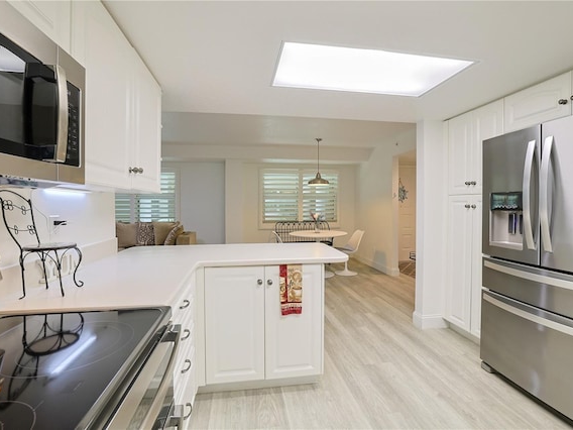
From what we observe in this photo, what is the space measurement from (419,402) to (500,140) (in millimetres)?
1850

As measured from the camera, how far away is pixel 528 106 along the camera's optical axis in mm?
2072

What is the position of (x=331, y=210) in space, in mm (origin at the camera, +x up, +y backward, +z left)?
(111, -7280, -1116)

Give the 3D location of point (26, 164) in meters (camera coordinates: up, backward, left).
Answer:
(0.13, -0.76, 0.65)

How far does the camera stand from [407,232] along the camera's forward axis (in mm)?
6707

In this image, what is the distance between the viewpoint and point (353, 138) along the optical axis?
17.0ft

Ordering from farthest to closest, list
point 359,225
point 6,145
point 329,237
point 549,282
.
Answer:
1. point 359,225
2. point 329,237
3. point 549,282
4. point 6,145

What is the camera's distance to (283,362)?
2.01m

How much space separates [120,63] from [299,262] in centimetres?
146

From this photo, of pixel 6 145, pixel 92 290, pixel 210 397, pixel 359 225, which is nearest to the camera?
pixel 6 145

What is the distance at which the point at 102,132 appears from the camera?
131 centimetres

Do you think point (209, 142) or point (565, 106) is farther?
point (209, 142)

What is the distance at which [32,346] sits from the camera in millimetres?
818

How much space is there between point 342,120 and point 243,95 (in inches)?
81.2

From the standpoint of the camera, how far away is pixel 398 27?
142 centimetres

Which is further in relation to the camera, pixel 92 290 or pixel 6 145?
pixel 92 290

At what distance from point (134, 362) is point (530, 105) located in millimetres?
2733

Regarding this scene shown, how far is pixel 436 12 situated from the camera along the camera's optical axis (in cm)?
130

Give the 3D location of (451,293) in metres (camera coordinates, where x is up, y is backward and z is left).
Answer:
(-0.77, -2.87, -1.62)

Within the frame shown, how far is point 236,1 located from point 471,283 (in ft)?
8.99

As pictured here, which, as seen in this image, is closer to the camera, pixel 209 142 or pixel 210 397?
pixel 210 397

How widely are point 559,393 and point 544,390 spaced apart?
0.31 feet

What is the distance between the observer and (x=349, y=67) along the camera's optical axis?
7.01 ft
